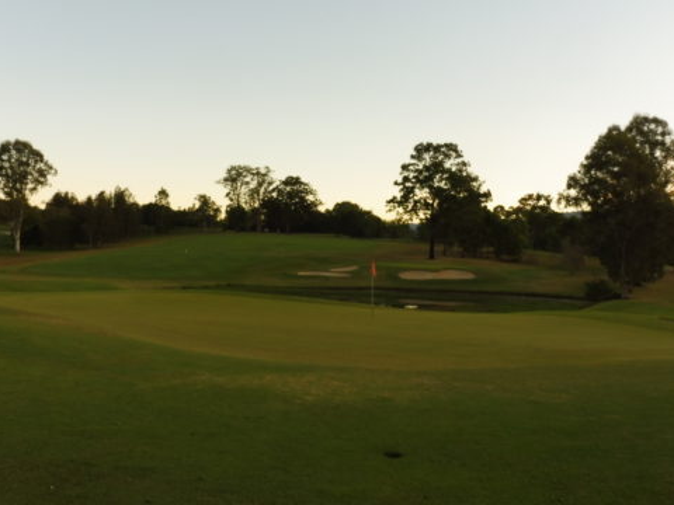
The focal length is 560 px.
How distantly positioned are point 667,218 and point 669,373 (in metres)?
38.1

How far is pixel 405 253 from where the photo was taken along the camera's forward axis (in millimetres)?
77621

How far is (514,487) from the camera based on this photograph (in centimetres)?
561

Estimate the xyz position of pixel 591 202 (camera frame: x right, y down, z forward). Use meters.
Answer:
(22.24, -4.33, 48.06)

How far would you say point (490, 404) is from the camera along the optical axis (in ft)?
29.8

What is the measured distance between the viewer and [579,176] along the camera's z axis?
159 ft

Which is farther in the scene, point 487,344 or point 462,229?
point 462,229

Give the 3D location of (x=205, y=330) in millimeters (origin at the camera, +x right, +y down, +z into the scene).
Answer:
(-4554, 2714, 19553)

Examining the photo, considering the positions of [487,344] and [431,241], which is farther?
[431,241]

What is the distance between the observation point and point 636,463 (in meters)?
6.36

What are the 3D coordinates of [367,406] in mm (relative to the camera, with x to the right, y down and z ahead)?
(484, 2455, 8895)

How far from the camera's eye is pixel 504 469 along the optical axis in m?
6.08

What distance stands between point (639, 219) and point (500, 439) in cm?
4484

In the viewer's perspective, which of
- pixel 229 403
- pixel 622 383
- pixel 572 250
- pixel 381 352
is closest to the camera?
pixel 229 403

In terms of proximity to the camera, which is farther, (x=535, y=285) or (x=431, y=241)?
(x=431, y=241)

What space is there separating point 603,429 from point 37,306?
23912 millimetres

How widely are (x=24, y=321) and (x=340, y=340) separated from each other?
958 centimetres

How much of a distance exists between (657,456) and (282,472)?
177 inches

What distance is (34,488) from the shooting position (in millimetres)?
5223

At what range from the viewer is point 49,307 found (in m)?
24.5

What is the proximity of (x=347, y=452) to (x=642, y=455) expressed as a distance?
11.7ft

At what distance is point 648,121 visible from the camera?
165 feet

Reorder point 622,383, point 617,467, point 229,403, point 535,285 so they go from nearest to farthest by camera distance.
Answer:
point 617,467
point 229,403
point 622,383
point 535,285
